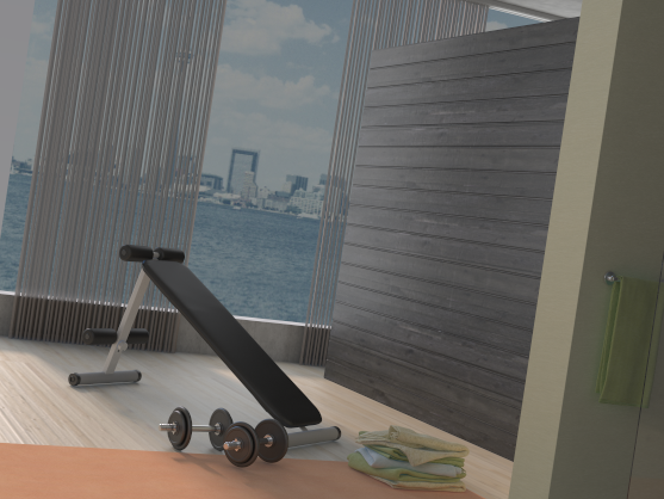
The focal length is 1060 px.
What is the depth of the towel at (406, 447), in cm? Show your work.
Endpoints: (360, 432), (463, 459)
Actual size ≈ 44.2 cm
Size in pixels = √((463 - 360)² + (459 - 432)²) = 106 px
Distance = focal length × actual size / size in pixels = 1060 × 44.2 / 106 = 442.0 cm
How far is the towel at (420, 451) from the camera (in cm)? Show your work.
Endpoints: (357, 436), (463, 464)
Actual size ≈ 45.6 cm
Size in pixels = √((463 - 357)² + (464 - 436)²) = 110 px
Distance = focal length × actual size / size in pixels = 1060 × 45.6 / 110 = 439.4 cm
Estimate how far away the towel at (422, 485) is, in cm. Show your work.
Endpoints: (373, 478), (463, 482)
Actual size ≈ 37.1 cm
Size in pixels = √((463 - 373)² + (482 - 478)²) = 90 px
Distance = focal length × actual size / size in pixels = 1060 × 37.1 / 90 = 437.0 cm
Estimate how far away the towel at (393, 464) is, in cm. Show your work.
Endpoints: (355, 452), (457, 475)
Actual size ≈ 43.0 cm
Size in pixels = √((457 - 355)² + (475 - 452)²) = 105 px
Distance = focal length × actual size / size in pixels = 1060 × 43.0 / 105 = 434.1 cm
